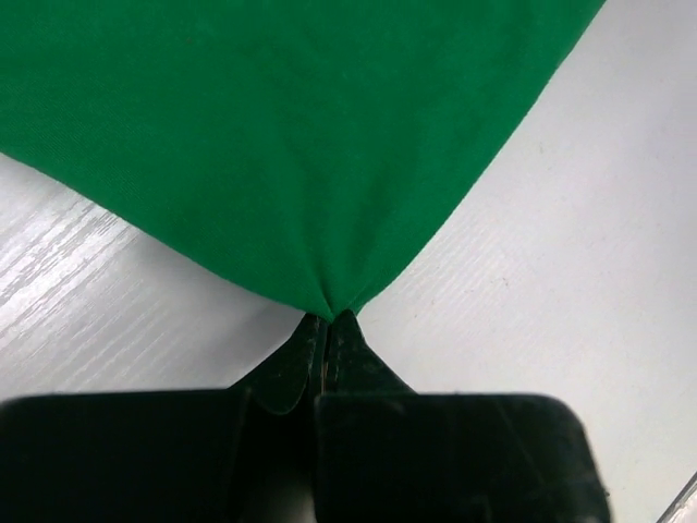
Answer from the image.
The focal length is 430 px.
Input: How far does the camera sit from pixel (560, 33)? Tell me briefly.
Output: It's about 17.2 centimeters away.
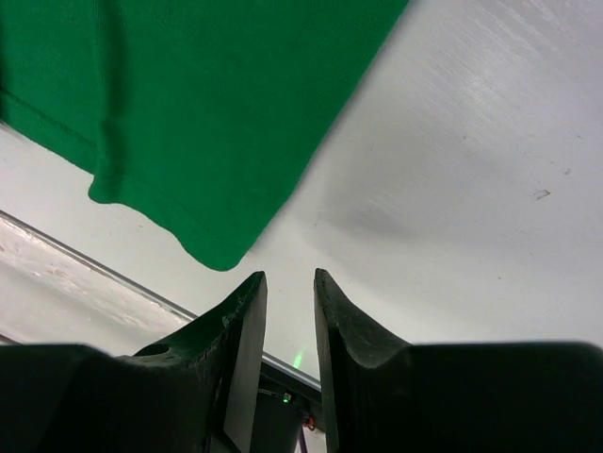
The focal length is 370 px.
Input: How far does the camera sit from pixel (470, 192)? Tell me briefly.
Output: It's about 13.4 centimeters away.
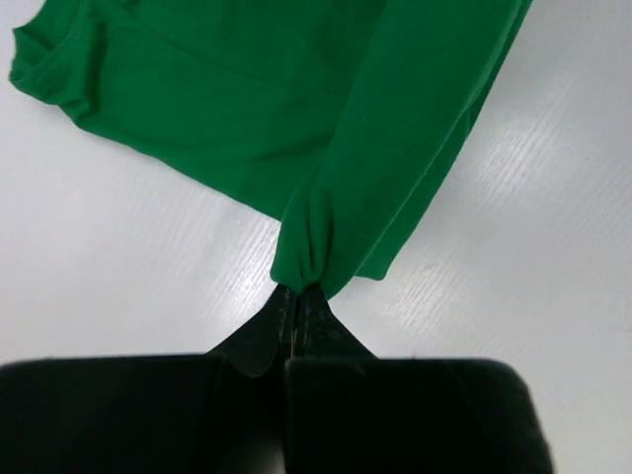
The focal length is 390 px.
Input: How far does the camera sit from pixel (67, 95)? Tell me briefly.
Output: It's about 24.5 centimeters away.
